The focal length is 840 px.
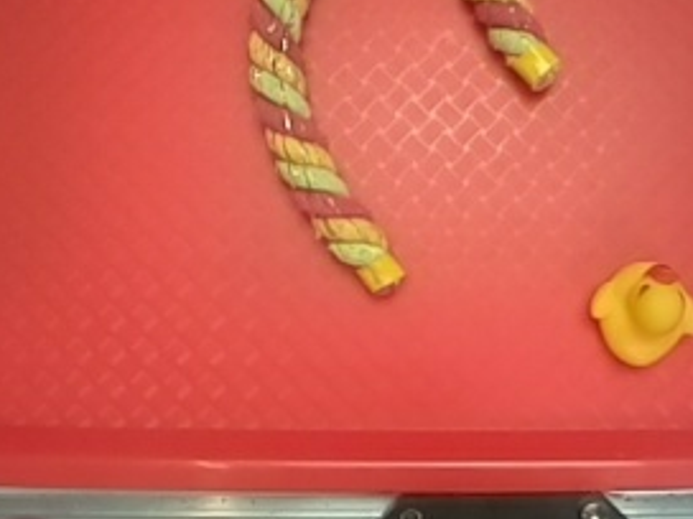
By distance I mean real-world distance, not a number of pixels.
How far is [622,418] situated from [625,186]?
79mm

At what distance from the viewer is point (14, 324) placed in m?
0.292

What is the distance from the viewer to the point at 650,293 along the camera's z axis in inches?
10.25

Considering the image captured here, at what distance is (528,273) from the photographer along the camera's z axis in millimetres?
281

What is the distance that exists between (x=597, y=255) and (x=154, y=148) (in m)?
0.155

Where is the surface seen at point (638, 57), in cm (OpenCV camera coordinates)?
(10.0, -7.1, 28.4)

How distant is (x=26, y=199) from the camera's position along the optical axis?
0.296 meters

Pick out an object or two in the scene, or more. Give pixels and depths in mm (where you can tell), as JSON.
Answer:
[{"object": "duck", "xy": [643, 316], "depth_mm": 262}, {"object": "rope", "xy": [278, 41]}]

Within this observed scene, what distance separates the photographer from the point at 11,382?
0.291 metres

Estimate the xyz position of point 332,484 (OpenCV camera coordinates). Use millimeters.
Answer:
(-5, 72, 270)

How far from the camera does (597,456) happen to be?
10.38 inches

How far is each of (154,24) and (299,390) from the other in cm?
13.6

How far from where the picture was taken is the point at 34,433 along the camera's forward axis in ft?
0.938

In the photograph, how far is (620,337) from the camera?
270 millimetres

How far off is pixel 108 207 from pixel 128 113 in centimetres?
3.3
